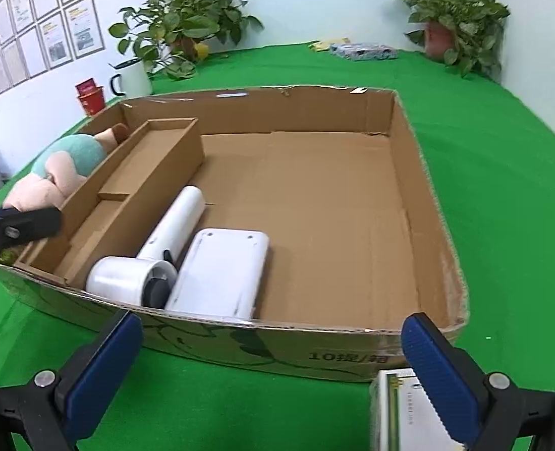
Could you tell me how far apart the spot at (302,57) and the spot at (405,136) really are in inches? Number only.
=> 28.3
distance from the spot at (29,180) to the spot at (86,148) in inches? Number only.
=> 3.1
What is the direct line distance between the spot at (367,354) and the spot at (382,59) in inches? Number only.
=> 37.2
